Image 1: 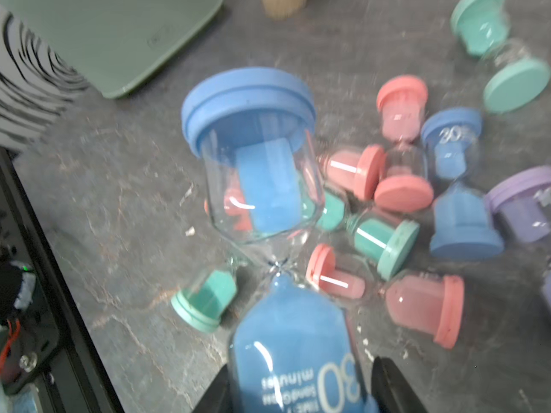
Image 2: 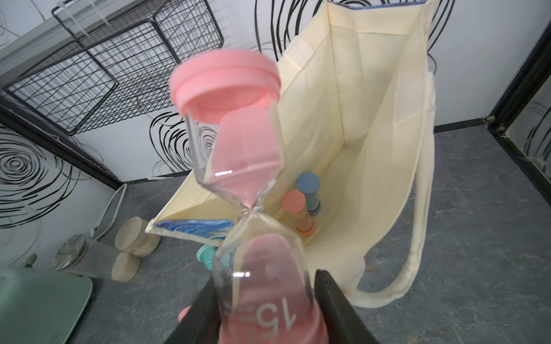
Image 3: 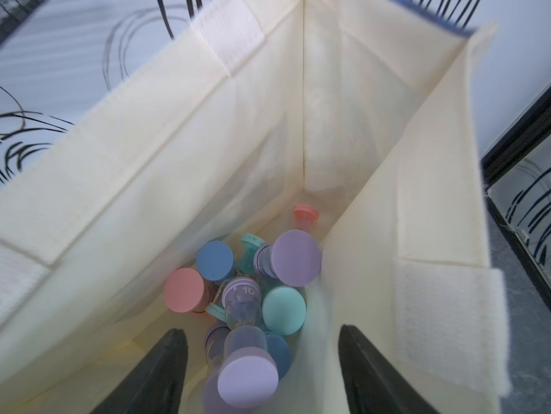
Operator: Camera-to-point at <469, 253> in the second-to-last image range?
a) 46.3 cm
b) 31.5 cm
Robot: b
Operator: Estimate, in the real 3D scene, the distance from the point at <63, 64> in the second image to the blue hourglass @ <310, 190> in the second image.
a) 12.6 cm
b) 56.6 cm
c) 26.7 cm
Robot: b
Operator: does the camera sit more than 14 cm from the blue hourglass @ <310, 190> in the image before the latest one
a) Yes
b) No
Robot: a
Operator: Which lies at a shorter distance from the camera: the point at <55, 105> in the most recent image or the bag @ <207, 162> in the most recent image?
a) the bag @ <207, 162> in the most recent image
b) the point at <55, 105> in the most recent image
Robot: a
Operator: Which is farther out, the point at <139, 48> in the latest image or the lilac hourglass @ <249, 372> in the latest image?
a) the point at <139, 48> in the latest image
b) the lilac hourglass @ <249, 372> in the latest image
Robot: a
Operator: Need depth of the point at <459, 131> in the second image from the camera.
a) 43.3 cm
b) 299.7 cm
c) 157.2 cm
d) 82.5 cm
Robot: a
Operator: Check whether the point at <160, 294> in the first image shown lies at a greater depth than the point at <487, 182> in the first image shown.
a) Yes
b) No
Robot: a
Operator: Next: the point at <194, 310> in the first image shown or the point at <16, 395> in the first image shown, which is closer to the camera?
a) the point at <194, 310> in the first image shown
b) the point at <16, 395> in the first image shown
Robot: a
